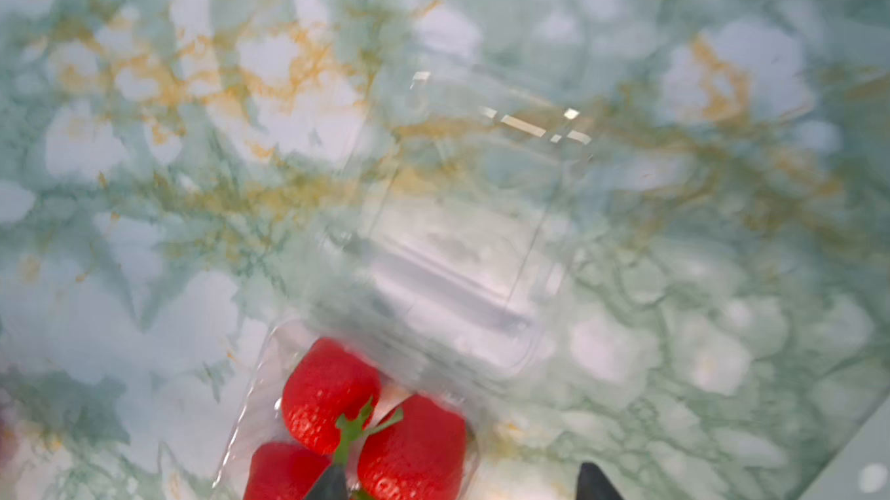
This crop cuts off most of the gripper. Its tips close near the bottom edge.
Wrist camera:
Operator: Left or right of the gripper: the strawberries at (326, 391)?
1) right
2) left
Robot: 2) left
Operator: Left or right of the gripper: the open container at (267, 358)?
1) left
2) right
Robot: 1) left
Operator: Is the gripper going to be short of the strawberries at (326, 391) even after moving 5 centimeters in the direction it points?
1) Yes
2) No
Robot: 1) Yes
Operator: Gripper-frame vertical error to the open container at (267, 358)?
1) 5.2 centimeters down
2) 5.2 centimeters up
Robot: 1) 5.2 centimeters down
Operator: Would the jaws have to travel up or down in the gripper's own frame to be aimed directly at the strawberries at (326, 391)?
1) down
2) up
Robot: 1) down
